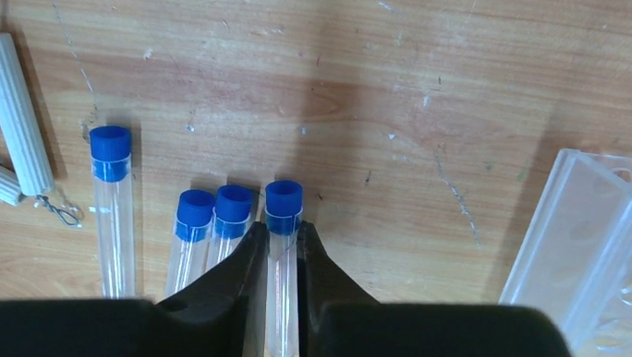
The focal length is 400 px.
the spot at column 307, row 75 depth from viewpoint	12.6 centimetres
range to the spot at column 604, row 293	11.9 centimetres
est. distance the spot at column 538, row 14 to the spot at column 145, row 209	14.7 centimetres
the spot at column 604, row 293–the spot at column 307, row 75 distance	11.1 centimetres
distance from camera to the spot at column 538, row 14	11.5 centimetres
straight-line distance the spot at column 413, row 126 to the spot at column 55, row 59	12.0 centimetres
lens-to-spot at column 413, row 126 distance	13.2 centimetres
